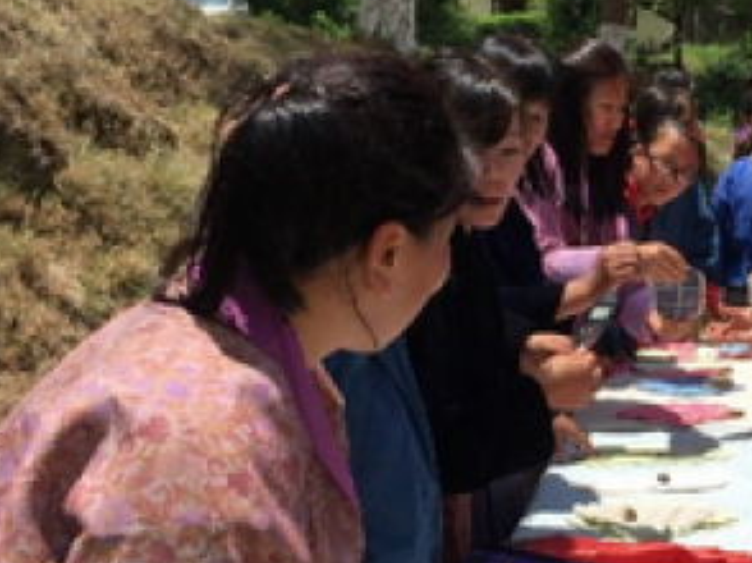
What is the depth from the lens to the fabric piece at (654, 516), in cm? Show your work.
Edges: (573, 515), (732, 515)
Real size across the line of sight ≈ 31.6 cm
Apparent size = 732 - 573 = 159 px
Focal length ≈ 1660 px
Distance = focal length · real size / apparent size = 1660 · 31.6 / 159 = 329.9 cm
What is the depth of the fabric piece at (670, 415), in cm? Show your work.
Edges: (612, 415), (742, 415)
Real size across the line of sight ≈ 33.9 cm
Apparent size = 742 - 612 = 130 px
Distance = focal length · real size / apparent size = 1660 · 33.9 / 130 = 432.9 cm
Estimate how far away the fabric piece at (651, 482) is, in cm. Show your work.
Edges: (592, 482), (727, 483)
Real size across the line of sight ≈ 29.4 cm
Apparent size = √((727 - 592)² + (483 - 482)²) = 135 px
Distance = focal length · real size / apparent size = 1660 · 29.4 / 135 = 361.5 cm
